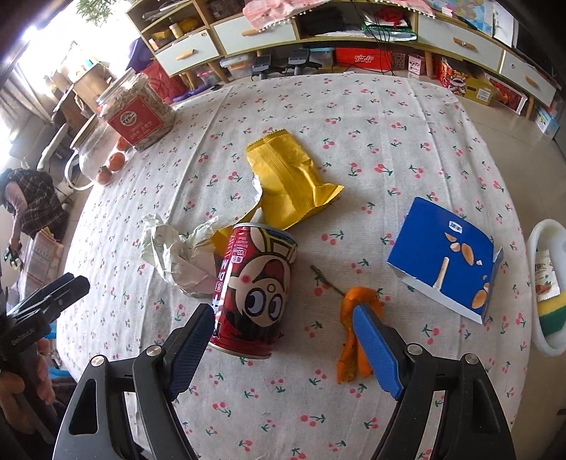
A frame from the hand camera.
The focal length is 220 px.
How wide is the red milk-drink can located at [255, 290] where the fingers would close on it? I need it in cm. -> It's about 4.9 cm across.
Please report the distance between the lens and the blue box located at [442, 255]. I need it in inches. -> Around 5.2 in.
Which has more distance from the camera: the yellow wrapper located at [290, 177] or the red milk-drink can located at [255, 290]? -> The yellow wrapper lies farther out.
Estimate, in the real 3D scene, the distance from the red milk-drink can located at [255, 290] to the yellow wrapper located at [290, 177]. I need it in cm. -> Estimated: 11.1 cm.
